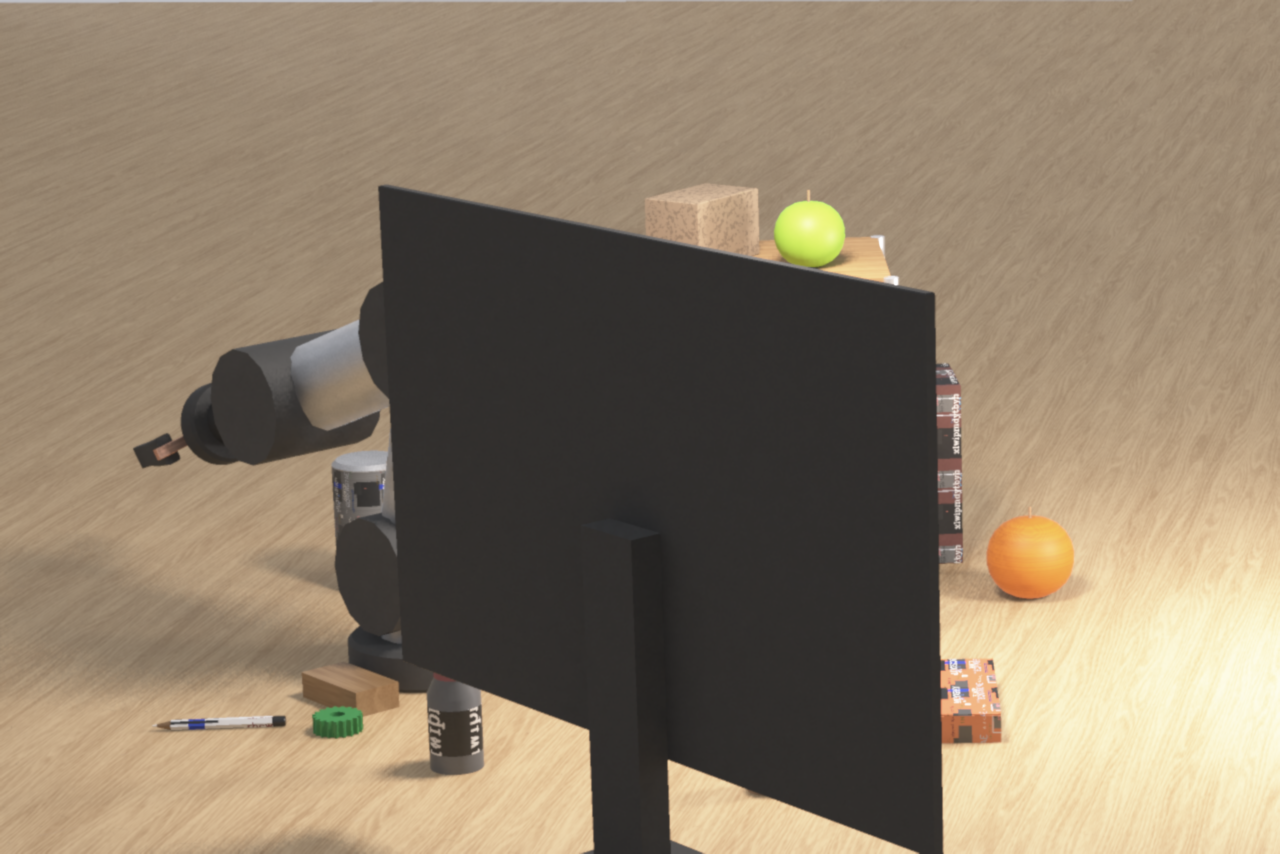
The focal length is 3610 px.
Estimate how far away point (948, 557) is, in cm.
334.7
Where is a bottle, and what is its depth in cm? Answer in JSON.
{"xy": [454, 727], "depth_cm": 280.4}
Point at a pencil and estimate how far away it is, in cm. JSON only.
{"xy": [223, 723], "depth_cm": 294.1}
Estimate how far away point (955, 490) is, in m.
3.332
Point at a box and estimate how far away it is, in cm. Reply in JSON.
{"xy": [707, 217], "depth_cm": 307.3}
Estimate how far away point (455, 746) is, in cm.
280.7
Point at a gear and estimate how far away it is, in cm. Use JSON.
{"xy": [337, 722], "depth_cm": 290.8}
